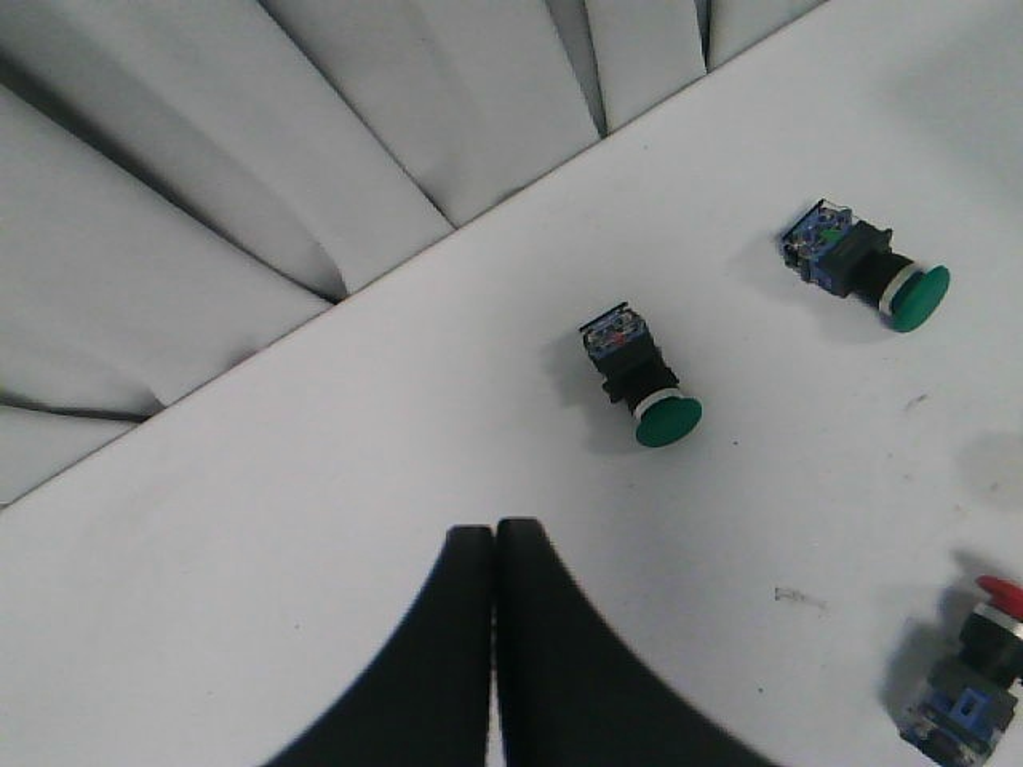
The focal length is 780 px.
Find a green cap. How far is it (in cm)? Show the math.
Location: (673, 416)
Endpoints: (638, 440), (696, 401)
Apparent size = sqrt((696 - 638)^2 + (440 - 401)^2) = 70 px
True size ≈ 3.8 cm
Distance = focal length * true size / apparent size = 780 * 3.8 / 70 = 42.3 cm
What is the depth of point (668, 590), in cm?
40.4
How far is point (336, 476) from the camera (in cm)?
49.4
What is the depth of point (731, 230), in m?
0.469
